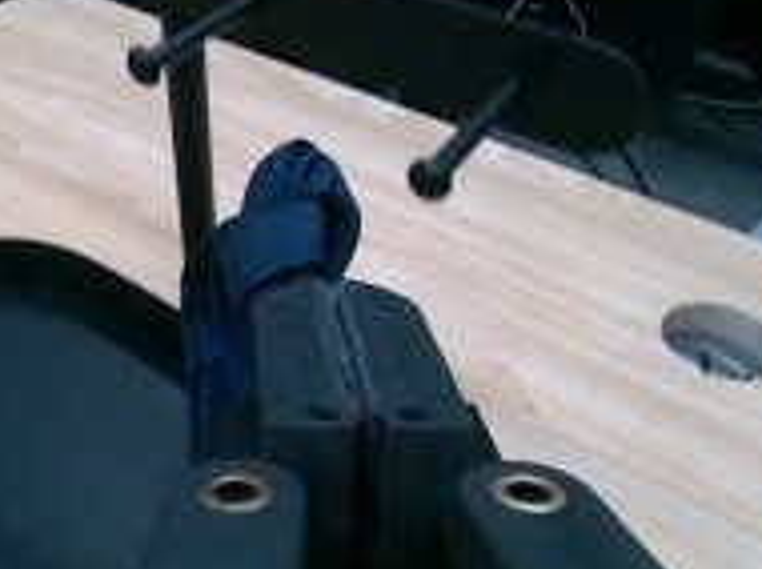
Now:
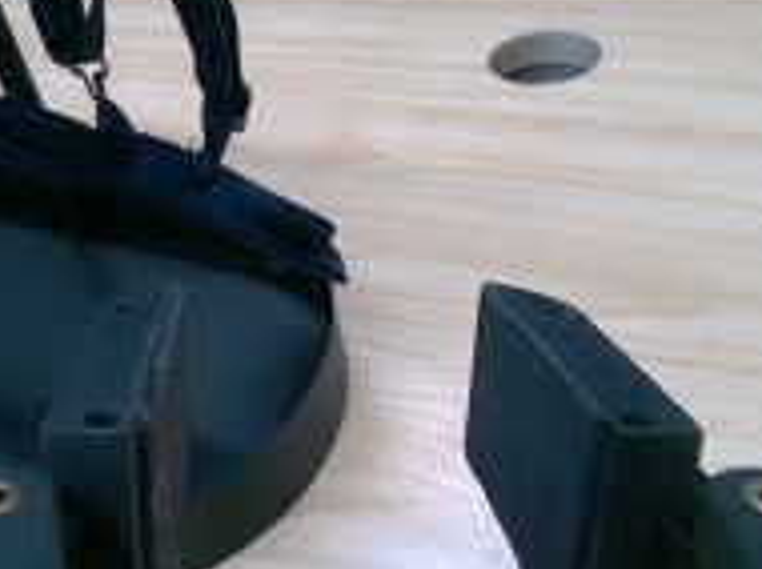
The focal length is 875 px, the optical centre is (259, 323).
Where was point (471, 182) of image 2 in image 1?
[625, 479]
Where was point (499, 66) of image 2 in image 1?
[670, 332]
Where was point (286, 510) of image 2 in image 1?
out of view
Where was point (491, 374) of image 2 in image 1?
on the gripper
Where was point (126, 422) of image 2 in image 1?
on the gripper
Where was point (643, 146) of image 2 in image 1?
out of view
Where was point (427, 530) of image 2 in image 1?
out of view
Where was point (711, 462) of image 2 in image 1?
out of view
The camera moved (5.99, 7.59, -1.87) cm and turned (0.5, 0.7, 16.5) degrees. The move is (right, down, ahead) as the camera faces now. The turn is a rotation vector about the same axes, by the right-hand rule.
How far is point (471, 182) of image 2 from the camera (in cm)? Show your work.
Same point in image 1: (625, 479)
Lens distortion: small
With the camera's turn undone = (625, 479) rotated by (-0.5, -0.7, -16.5) degrees = (643, 377)
Disparity in y = 377 - 182 = 195 px
Pixels from centre = 377 - 323 = 54 px
Depth = (focal length · move down - pixels from centre · move ahead) / disparity = (875 · 7.59 - 54 · (-1.87)) / 195 = (6641.25 - (-100.98)) / 195 = 6742.23 / 195 = 34.6 cm
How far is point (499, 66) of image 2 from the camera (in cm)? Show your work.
Same point in image 1: (670, 332)
Lens distortion: small
With the camera's turn undone = (670, 332) rotated by (-0.5, -0.7, -16.5) degrees = (644, 225)
Disparity in y = 225 - 66 = 159 px
Pixels from centre = 225 - 323 = -98 px
Depth = (focal length · move down - pixels from centre · move ahead) / disparity = (875 · 7.59 - (-98) · (-1.87)) / 159 = (6641.25 - 183.26) / 159 = 6457.99 / 159 = 40.6 cm
